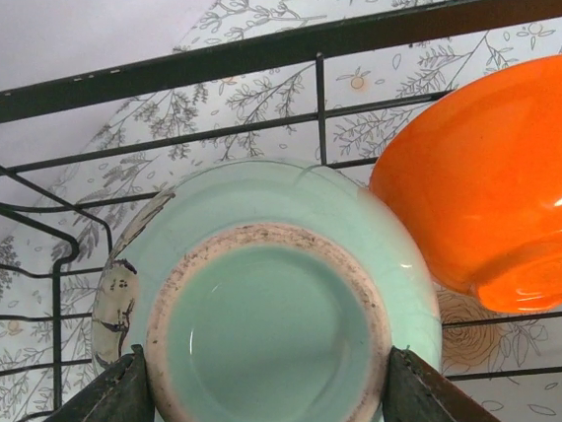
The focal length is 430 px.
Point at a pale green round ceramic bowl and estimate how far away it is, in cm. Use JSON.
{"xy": [267, 290], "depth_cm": 9.7}
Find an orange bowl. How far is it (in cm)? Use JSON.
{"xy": [523, 177], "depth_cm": 14.5}
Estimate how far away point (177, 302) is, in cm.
9.3
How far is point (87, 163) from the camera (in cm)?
30.1
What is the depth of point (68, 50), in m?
0.245
